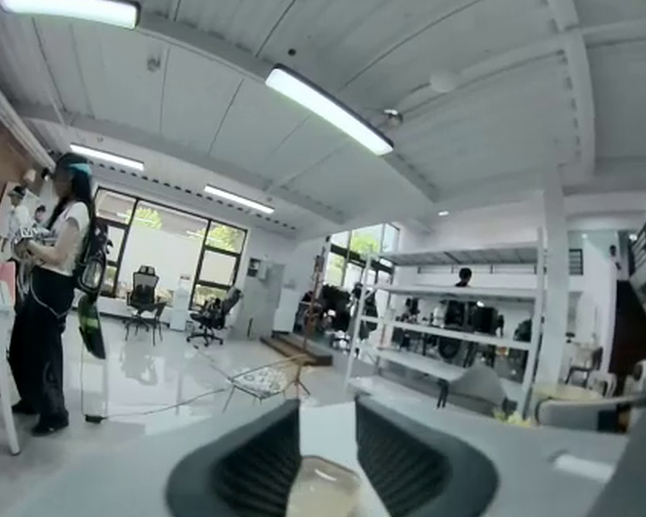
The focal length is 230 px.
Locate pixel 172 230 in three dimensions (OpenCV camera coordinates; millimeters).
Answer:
(-3161, -663, 4377)

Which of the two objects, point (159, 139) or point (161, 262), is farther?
point (161, 262)

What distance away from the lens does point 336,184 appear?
3515mm

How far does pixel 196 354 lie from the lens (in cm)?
301.0

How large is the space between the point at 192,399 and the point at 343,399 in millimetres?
1706

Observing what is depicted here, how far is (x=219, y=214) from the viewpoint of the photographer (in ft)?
15.647

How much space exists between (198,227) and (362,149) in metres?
3.784

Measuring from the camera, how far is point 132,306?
3444 millimetres

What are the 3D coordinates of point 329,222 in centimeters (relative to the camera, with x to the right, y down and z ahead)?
(14.3, -74.9, 478.3)

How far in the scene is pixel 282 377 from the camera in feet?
4.883

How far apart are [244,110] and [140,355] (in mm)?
3238

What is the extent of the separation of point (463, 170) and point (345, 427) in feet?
9.859

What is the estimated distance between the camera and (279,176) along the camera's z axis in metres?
3.530

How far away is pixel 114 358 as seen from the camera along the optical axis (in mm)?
2041

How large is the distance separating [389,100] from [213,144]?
2.286 m

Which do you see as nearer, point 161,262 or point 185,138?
point 185,138

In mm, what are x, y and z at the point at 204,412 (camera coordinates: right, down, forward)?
(-1069, 1351, 1644)

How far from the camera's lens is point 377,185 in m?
3.329

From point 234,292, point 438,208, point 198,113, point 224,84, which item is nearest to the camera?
point 224,84

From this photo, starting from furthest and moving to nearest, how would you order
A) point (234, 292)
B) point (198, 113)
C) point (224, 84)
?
point (234, 292) > point (198, 113) > point (224, 84)

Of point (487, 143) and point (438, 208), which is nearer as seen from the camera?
point (487, 143)

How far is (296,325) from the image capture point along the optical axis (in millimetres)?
5387

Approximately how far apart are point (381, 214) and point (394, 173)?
1244 mm
